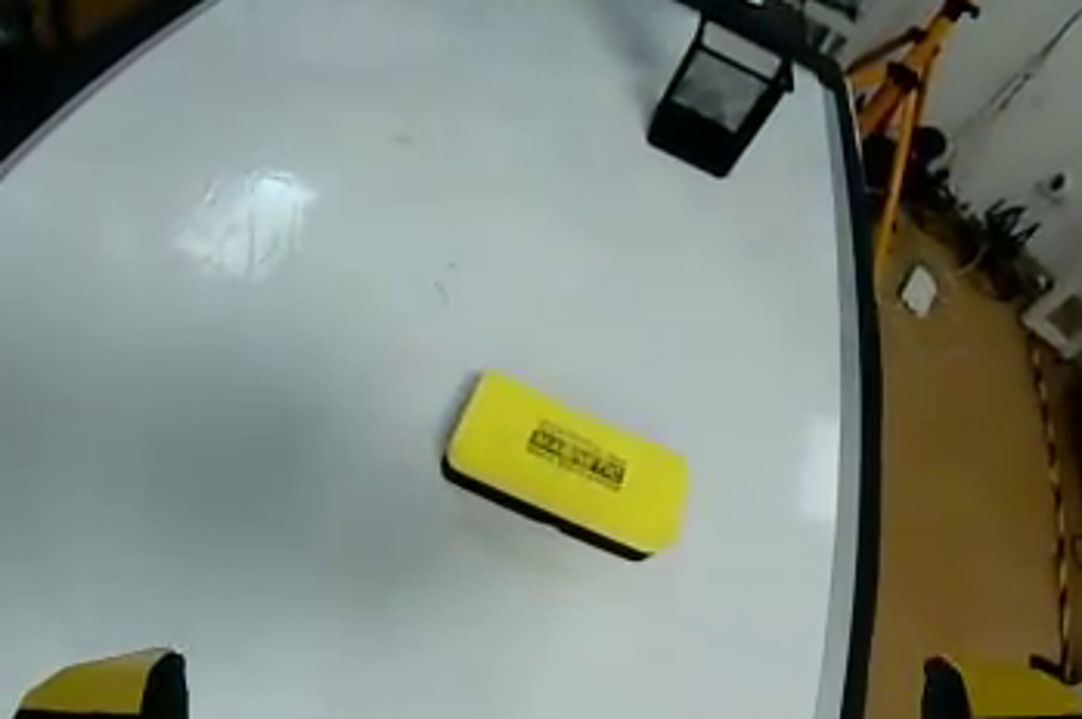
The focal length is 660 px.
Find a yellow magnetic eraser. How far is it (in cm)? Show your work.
Location: (528, 454)
Opposite edges: (458, 420), (681, 522)
Span in pixels = sqrt((681 - 458)^2 + (522 - 420)^2) = 245 px
Actual span ≈ 11.1 cm
Distance = focal length * actual span / span in pixels = 660 * 11.1 / 245 = 29.9 cm
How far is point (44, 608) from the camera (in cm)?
20.2
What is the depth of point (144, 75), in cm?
36.7
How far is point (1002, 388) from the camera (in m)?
1.830
